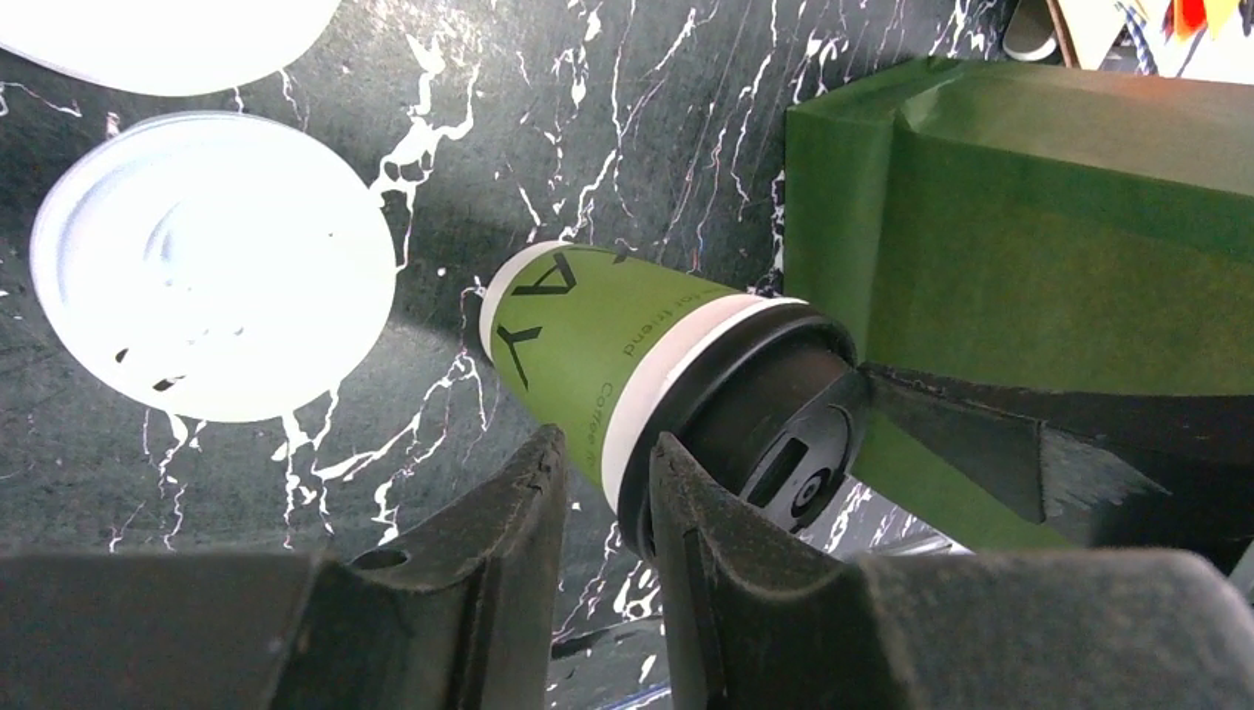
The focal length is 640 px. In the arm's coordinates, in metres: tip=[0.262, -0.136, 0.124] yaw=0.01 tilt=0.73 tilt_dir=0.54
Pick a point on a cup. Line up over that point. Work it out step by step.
Cup: at (638, 354)
Going straight down, the gripper lands at: (416, 286)
Error right in the picture: about 0.025 m
Error up in the picture: about 0.006 m, ignoring height (the point only appears below the landing spot because of the viewpoint)
Picture right, in the arm's axes = (cos(yaw), sin(yaw)) = (cos(0.01), sin(0.01)) = (1.000, 0.010)
Picture up, in the arm's axes = (-sin(yaw), cos(yaw)) = (-0.010, 1.000)
Move = error right * picture right + error up * picture up = 0.025 * (1.000, 0.010) + 0.006 * (-0.010, 1.000) = (0.025, 0.006) m
New position = tip + move = (0.262, -0.136) + (0.025, 0.006) = (0.287, -0.130) m
Distance to move = sqrt(0.025^2 + 0.006^2) = 0.026 m
Lined up before the move (within 0.02 m)? 0.026 >= 0.02, so no
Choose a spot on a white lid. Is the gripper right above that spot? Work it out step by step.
White lid: at (215, 262)
Going straight down, the gripper lands at: (416, 286)
Error right in the picture: about -0.059 m
Error up in the picture: about 0.028 m
Picture right, in the arm's axes = (cos(yaw), sin(yaw)) = (cos(0.01), sin(0.01)) = (1.000, 0.010)
Picture up, in the arm's axes = (-sin(yaw), cos(yaw)) = (-0.010, 1.000)
Move = error right * picture right + error up * picture up = -0.059 * (1.000, 0.010) + 0.028 * (-0.010, 1.000) = (-0.059, 0.027) m
New position = tip + move = (0.262, -0.136) + (-0.059, 0.027) = (0.203, -0.109) m
Distance to move = sqrt((-0.059)^2 + 0.027^2) = 0.065 m
Lined up (within 0.02 m)? 0.065 >= 0.02, so no
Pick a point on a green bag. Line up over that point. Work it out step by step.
Green bag: at (1021, 232)
Going straight down, the gripper lands at: (416, 286)
Error right in the picture: about 0.185 m
Error up in the picture: about 0.013 m
Picture right, in the arm's axes = (cos(yaw), sin(yaw)) = (cos(0.01), sin(0.01)) = (1.000, 0.010)
Picture up, in the arm's axes = (-sin(yaw), cos(yaw)) = (-0.010, 1.000)
Move = error right * picture right + error up * picture up = 0.185 * (1.000, 0.010) + 0.013 * (-0.010, 1.000) = (0.185, 0.015) m
New position = tip + move = (0.262, -0.136) + (0.185, 0.015) = (0.447, -0.121) m
Distance to move = sqrt(0.185^2 + 0.015^2) = 0.186 m
Lined up before the move (within 0.02 m)? 0.186 >= 0.02, so no
